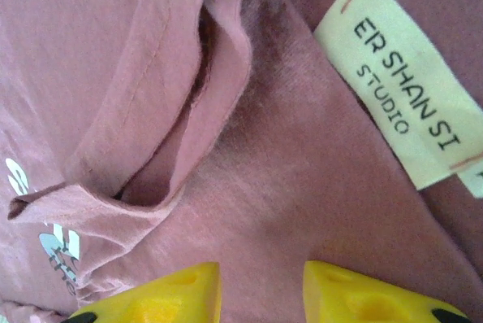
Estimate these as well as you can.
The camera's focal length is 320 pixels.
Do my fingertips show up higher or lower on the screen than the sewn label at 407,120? Lower.
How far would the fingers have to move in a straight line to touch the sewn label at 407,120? About 6.0 centimeters.
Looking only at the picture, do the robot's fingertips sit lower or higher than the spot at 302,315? Higher.
